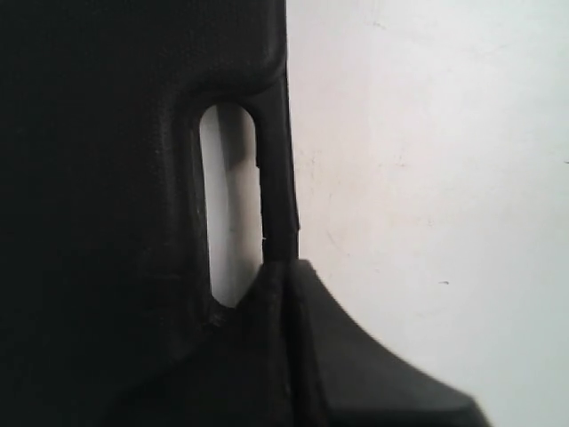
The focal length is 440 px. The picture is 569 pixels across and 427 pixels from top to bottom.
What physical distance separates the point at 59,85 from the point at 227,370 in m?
0.12

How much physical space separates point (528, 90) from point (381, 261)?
109 millimetres

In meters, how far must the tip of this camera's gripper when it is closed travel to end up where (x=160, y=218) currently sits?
0.06

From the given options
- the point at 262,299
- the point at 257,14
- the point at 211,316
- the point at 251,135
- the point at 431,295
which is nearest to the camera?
the point at 262,299

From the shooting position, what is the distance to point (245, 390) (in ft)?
0.19

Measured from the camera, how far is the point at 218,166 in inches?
8.11

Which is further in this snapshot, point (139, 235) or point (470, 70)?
point (470, 70)

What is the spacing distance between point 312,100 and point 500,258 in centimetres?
12.7

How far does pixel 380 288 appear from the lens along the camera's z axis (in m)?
0.22

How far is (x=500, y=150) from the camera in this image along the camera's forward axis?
0.715 feet

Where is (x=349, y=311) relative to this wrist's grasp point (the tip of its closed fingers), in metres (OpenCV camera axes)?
(0.033, 0.029, 0.105)

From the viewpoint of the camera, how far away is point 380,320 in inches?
8.95

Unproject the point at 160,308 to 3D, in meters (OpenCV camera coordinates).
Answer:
(-0.043, 0.040, 0.154)

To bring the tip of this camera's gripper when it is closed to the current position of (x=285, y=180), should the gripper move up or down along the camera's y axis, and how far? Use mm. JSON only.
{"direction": "up", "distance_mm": 37}

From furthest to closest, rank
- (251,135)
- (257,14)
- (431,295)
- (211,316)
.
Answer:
(431,295) > (251,135) > (211,316) > (257,14)

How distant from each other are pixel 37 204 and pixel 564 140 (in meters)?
0.23

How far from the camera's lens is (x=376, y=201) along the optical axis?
216 mm

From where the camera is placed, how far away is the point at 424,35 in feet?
0.67

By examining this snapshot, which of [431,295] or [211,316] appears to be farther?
[431,295]

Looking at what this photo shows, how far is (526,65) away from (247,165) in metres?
0.14

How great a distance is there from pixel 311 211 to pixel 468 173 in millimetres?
81

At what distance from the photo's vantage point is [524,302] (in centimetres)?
23.2

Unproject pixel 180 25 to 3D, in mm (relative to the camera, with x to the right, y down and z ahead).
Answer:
(-32, -53, 140)

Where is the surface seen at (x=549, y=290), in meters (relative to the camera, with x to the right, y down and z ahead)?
(0.140, 0.051, 0.233)

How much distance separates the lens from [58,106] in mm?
141

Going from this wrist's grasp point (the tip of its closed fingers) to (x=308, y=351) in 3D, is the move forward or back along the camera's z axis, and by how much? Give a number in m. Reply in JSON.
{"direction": "back", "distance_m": 0.045}
